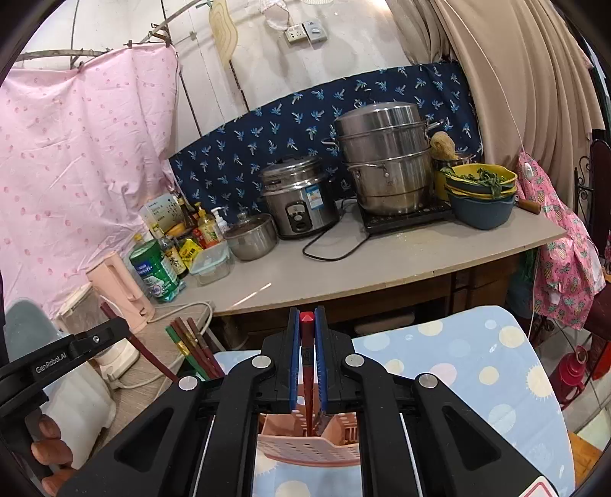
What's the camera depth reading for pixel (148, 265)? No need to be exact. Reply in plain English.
Measured from the camera, pixel (148, 265) is 662 mm away.
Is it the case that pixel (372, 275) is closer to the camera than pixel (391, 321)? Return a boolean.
True
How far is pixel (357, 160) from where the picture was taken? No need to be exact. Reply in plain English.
The z-distance from the camera to pixel (357, 160) is 626 mm.
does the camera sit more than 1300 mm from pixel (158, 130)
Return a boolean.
False
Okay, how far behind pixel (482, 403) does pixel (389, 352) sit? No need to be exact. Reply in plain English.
Seen from the camera, pixel (389, 352) lies further off than pixel (482, 403) by about 157 mm.
